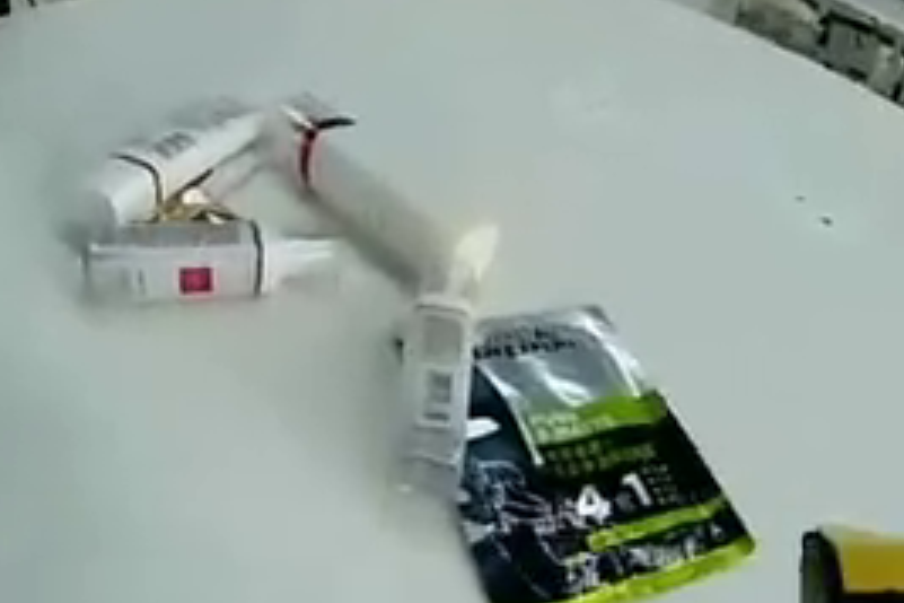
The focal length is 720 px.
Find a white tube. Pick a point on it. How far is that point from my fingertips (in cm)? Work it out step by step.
Where the fingertips would meet: pixel (447, 524), depth ~ 12.8 cm
White tube: pixel (150, 259), depth ~ 30.6 cm
Ahead = object depth - fingertip depth = 30.6 - 12.8 = 17.8 cm
Right of the fingertips ~ -11.7 cm
Down from the fingertips ~ -4.4 cm
Distance = sqrt(ahead**2 + right**2 + down**2) = sqrt(17.8**2 + (-11.7)**2 + (-4.4)**2) = 21.8 cm
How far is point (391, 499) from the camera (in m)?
0.26
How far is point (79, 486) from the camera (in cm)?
23.5
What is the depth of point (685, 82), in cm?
69.7
